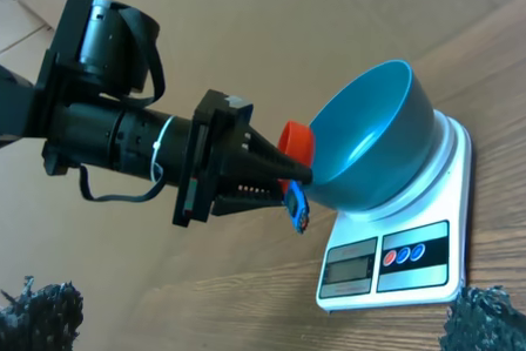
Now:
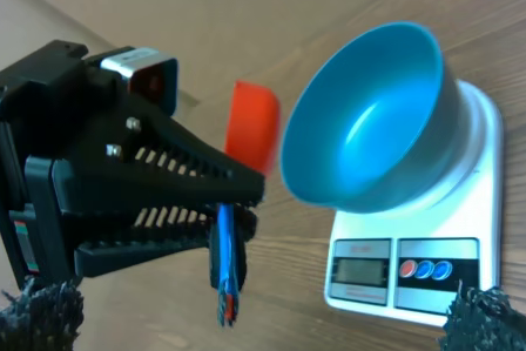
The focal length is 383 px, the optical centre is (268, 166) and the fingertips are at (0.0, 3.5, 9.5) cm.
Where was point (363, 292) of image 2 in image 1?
[350, 287]
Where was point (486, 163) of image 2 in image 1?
[456, 166]
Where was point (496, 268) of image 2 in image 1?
[463, 243]
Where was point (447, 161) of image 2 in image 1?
[423, 161]
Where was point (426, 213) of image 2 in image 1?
[406, 210]
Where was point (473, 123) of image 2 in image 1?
[445, 135]
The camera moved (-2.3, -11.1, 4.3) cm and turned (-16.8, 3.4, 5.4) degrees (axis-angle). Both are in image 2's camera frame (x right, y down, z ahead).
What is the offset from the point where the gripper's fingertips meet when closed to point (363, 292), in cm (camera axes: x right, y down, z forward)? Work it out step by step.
Same point in image 1: (350, 287)
Lens distortion: small
Without the rotation = (350, 287) rotated by (16.8, -3.4, -5.4) degrees = (329, 164)
Parallax in y = 164 - 292 = -128 px
Pixels from centre = 164 - 166 = -2 px
Depth = (focal length · move down - pixels from centre · move ahead) / parallax = (383 · (-11.1) - (-2) · 4.3) / (-128) = (-4251.3 - (-8.6)) / (-128) = -4242.7 / (-128) = 33.1 cm
Right of the camera = (x - centre x) · depth / focal length = (363 - 268) · 33.1 / 383 = 8.2 cm
Down from the camera = (y - centre y) · depth / focal length = (292 - 166) · 33.1 / 383 = 10.9 cm
Offset = (right, down, depth) - fingertips = (8.2, 10.9, 33.1) - (0.0, 3.5, 9.5) = (8.2, 7.4, 23.6) cm
Between the fingers? no
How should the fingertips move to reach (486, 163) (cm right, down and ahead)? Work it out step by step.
Same point in image 1: (456, 166)
Lens distortion: small
Without the rotation = (456, 166) rotated by (16.8, -3.4, -5.4) degrees = (431, 35)
Parallax in y = 35 - 163 = -128 px
Pixels from centre = 35 - 166 = -131 px
Depth = (focal length · move down - pixels from centre · move ahead) / parallax = (383 · (-11.1) - (-131) · 4.3) / (-128) = (-4251.3 - (-563.3)) / (-128) = -3688 / (-128) = 28.8 cm
Right of the camera ≈ 16.6 cm
Down from the camera ≈ -0.2 cm
Offset = (right, down, depth) - fingertips = (16.6, -0.2, 28.8) - (0.0, 3.5, 9.5) = (16.6, -3.7, 19.3) cm
Between the fingers? no
